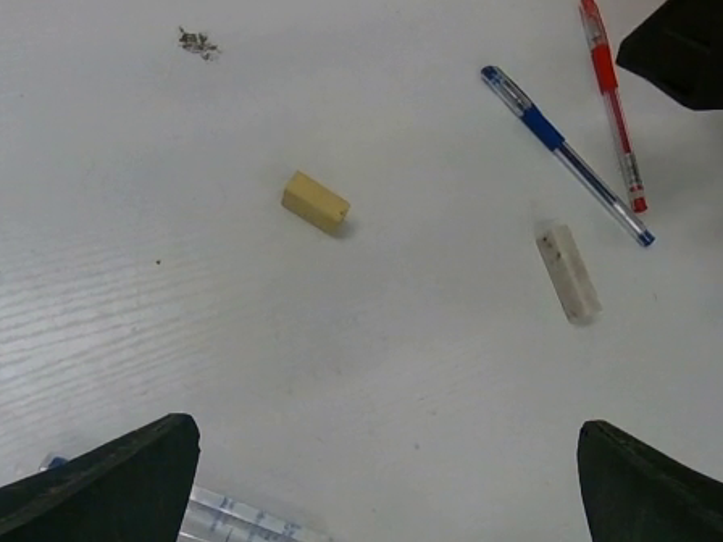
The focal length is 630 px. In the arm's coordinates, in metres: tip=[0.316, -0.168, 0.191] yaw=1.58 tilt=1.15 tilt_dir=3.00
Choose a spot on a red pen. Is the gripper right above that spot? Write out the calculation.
Red pen: at (591, 13)
Going straight down, the gripper lands at: (285, 471)
Gap right in the image ≈ 0.181 m
Gap up in the image ≈ 0.298 m
Image right, in the arm's axes = (cos(yaw), sin(yaw)) = (cos(1.58), sin(1.58)) = (-0.009, 1.000)
Image up, in the arm's axes = (-sin(yaw), cos(yaw)) = (-1.000, -0.009)
Move = gap right × image right + gap up × image up = 0.181 × (-0.009, 1.000) + 0.298 × (-1.000, -0.009) = (-0.300, 0.178) m
New position = tip + move = (0.316, -0.168) + (-0.300, 0.178) = (0.016, 0.010) m
Distance to move = √((-0.300)² + 0.178²) = 0.349 m
Lined up (within 0.02 m)? 0.349 ≥ 0.02, so no
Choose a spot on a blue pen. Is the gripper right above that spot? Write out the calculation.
Blue pen: at (497, 81)
Going straight down, the gripper lands at: (285, 471)
Gap right in the image ≈ 0.113 m
Gap up in the image ≈ 0.234 m
Image right, in the arm's axes = (cos(yaw), sin(yaw)) = (cos(1.58), sin(1.58)) = (-0.009, 1.000)
Image up, in the arm's axes = (-sin(yaw), cos(yaw)) = (-1.000, -0.009)
Move = gap right × image right + gap up × image up = 0.113 × (-0.009, 1.000) + 0.234 × (-1.000, -0.009) = (-0.235, 0.111) m
New position = tip + move = (0.316, -0.168) + (-0.235, 0.111) = (0.081, -0.057) m
Distance to move = √((-0.235)² + 0.111²) = 0.260 m
Lined up (within 0.02 m)? 0.260 ≥ 0.02, so no
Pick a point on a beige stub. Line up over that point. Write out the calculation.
Beige stub: at (307, 199)
Going straight down, the gripper lands at: (285, 471)
Gap right in the image ≈ 0.001 m
Gap up in the image ≈ 0.134 m
Image right, in the arm's axes = (cos(yaw), sin(yaw)) = (cos(1.58), sin(1.58)) = (-0.009, 1.000)
Image up, in the arm's axes = (-sin(yaw), cos(yaw)) = (-1.000, -0.009)
Move = gap right × image right + gap up × image up = 0.001 × (-0.009, 1.000) + 0.134 × (-1.000, -0.009) = (-0.134, 0.000) m
New position = tip + move = (0.316, -0.168) + (-0.134, 0.000) = (0.182, -0.168) m
Distance to move = √((-0.134)² + 0.000²) = 0.134 m
Lined up before moving (within 0.02 m)? 0.134 ≥ 0.02, so no
